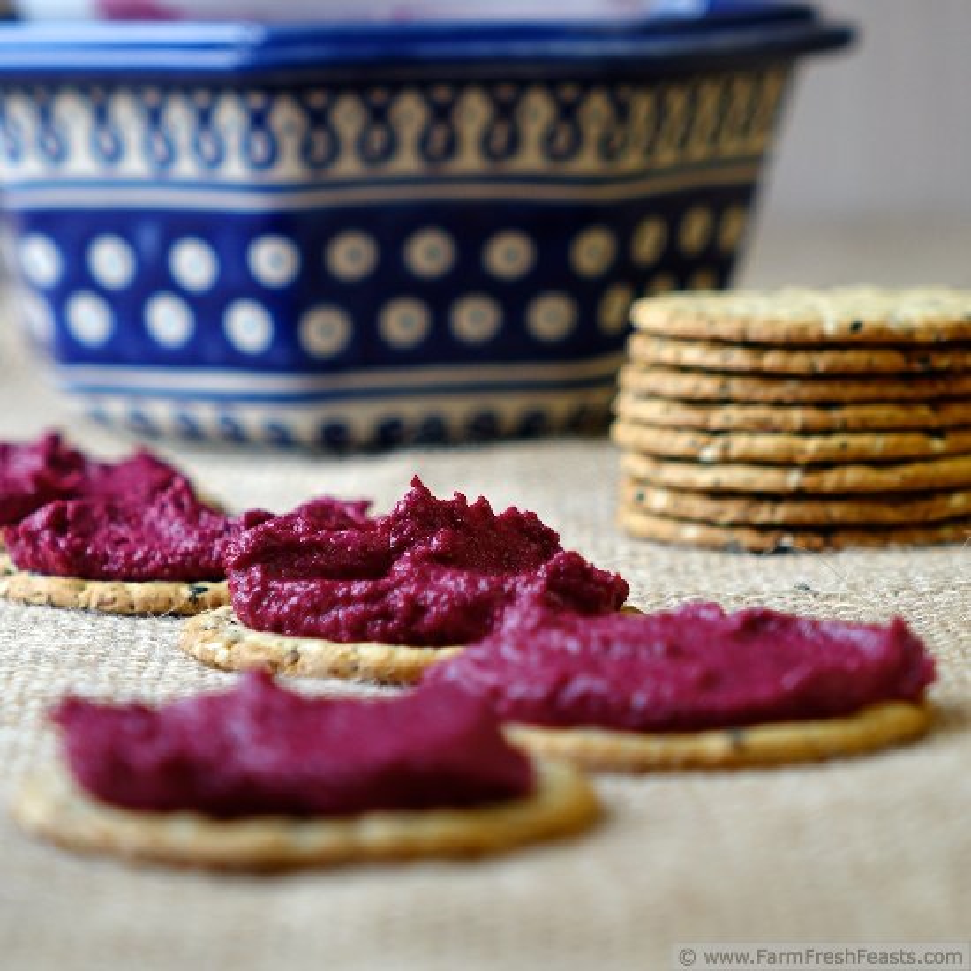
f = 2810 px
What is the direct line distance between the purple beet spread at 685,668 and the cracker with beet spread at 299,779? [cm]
5.3 cm.
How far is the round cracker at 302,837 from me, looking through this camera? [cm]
28.5 cm.
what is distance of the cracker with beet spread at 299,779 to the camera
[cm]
28.9 cm.
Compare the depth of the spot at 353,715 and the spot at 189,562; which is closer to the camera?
The spot at 353,715.
